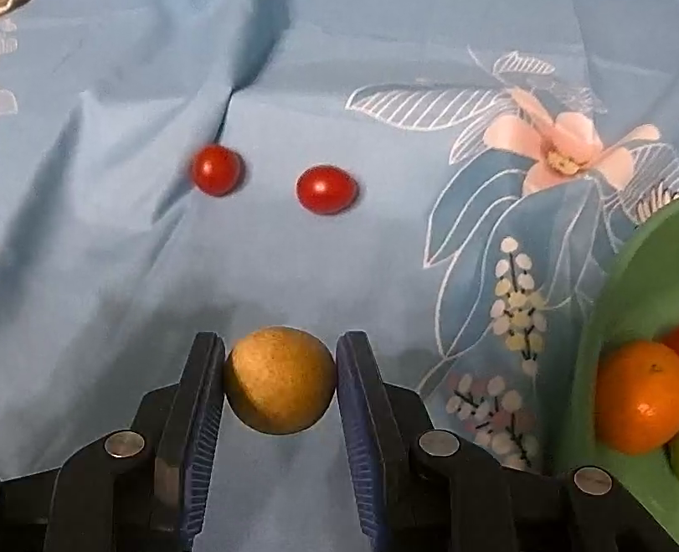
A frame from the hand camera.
Prompt: I'd like to know which is nearer the camera: the surface at <21, 297> or the surface at <502, 319>. Tell me briefly.
Response: The surface at <502, 319>, it seems.

Prompt: I'd like to know which is nearer the camera: the surface at <88, 18> or the surface at <19, 293>. Tell me briefly.
Response: The surface at <19, 293>, it seems.

Prompt: I'd like to know which is nearer the camera: the surface at <410, 313> or the surface at <497, 291>. Tell me briefly.
Response: The surface at <497, 291>, it seems.

Prompt: Please tell me the depth of the surface at <352, 414> as seen from the camera. (in inches) Tell me briefly.
Response: Around 3.8 in.

